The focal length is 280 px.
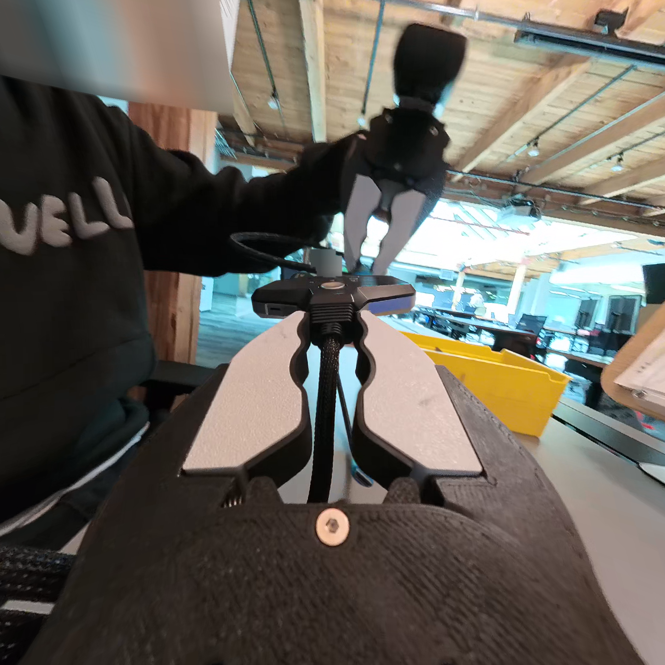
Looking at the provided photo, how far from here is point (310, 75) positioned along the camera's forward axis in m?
3.08

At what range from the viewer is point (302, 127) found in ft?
14.95

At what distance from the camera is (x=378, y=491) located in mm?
249

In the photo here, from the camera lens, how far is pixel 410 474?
0.210 ft

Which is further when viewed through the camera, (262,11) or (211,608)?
(262,11)

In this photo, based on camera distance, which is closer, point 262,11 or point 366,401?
point 366,401

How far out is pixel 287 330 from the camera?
11.1 cm

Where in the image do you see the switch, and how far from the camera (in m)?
(333, 291), 0.154 m

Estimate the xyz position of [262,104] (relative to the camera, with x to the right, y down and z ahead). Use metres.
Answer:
(-1.042, -3.376, 4.123)

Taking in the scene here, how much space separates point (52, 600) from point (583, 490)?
1.421 ft

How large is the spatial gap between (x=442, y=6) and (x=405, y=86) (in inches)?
115.29

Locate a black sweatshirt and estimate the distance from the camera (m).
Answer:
(72, 287), 0.265 m

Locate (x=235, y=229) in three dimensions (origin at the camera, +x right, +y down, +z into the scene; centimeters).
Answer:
(-14.4, -15.3, 41.4)

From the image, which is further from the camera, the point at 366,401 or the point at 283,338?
the point at 283,338

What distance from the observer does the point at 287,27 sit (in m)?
2.86

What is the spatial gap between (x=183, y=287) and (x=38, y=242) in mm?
666

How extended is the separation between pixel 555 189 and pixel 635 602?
19.661 ft

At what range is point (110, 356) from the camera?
292mm

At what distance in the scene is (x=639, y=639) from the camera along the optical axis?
0.16 m
